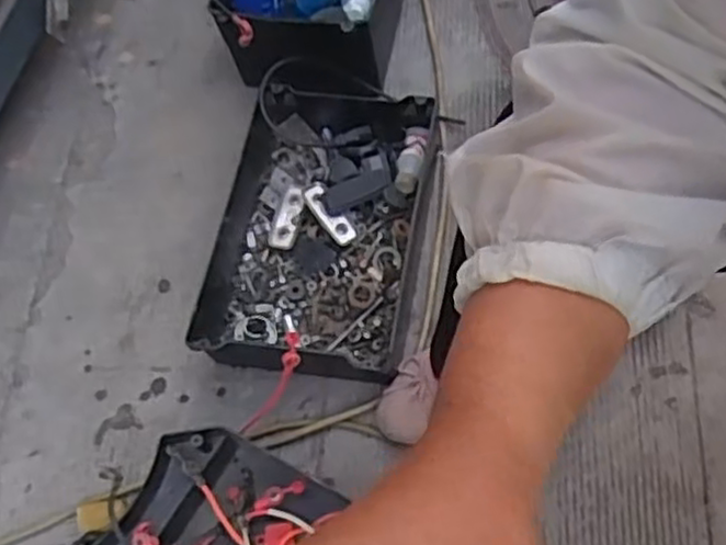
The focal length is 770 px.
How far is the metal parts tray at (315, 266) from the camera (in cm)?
87.5
